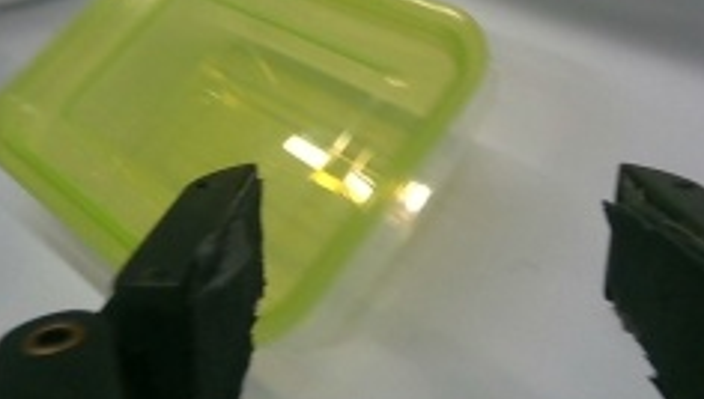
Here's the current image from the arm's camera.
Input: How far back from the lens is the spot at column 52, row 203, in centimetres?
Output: In this image, the depth of the spot at column 52, row 203 is roughly 19.8 cm.
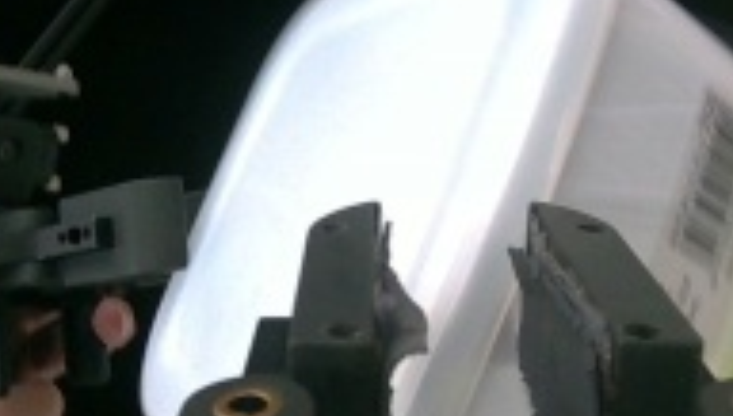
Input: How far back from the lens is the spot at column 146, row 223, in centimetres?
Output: In this image, the depth of the spot at column 146, row 223 is roughly 20.8 cm.
